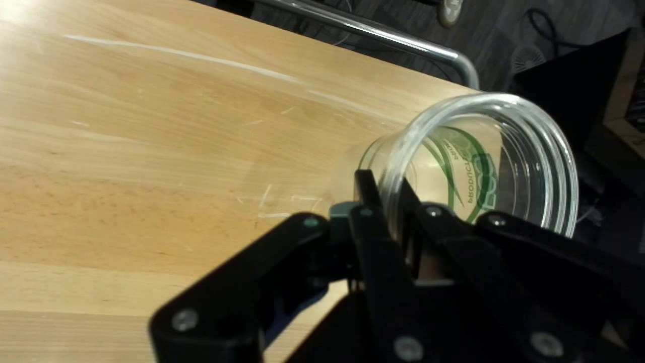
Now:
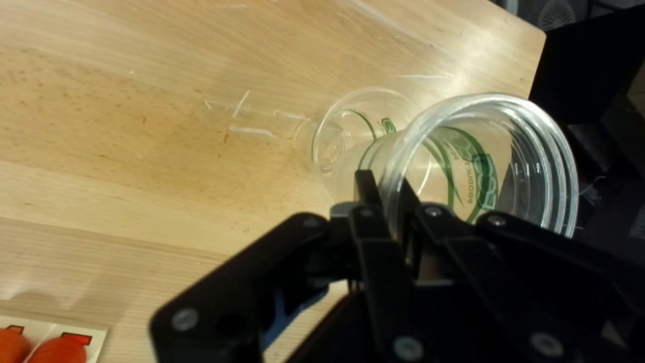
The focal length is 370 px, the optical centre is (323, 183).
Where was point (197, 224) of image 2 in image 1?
hidden
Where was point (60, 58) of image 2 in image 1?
[127, 183]
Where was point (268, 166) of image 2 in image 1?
hidden
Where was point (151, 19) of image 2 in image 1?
[192, 142]
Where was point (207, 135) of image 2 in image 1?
[241, 224]
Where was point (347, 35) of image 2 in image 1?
[343, 129]
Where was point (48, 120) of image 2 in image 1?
[120, 231]
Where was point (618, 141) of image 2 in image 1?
[606, 165]
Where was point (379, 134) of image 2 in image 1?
hidden
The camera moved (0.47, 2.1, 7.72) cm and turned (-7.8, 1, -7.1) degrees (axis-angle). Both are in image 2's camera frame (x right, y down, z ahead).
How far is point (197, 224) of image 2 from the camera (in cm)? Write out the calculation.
In image 1: hidden, so can't triangulate
Depth by eye ≈ 33.5 cm
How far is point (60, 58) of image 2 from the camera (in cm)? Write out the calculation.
In image 1: (127, 183)
Lens distortion: small
With the camera's turn undone = (127, 183) rotated by (7.8, -1, 7.1) degrees = (121, 107)
Parallax in x = 121 − 60 = 61 px
Pixels from centre = 121 − 323 = -202 px
Depth = (focal length × move right − pixels from centre × move ahead) / parallax = (370 × 0.47 − (-202) × 7.72) / 61 = (173.9 − (-1559.44)) / 61 = 1733.34 / 61 = 28.4 cm
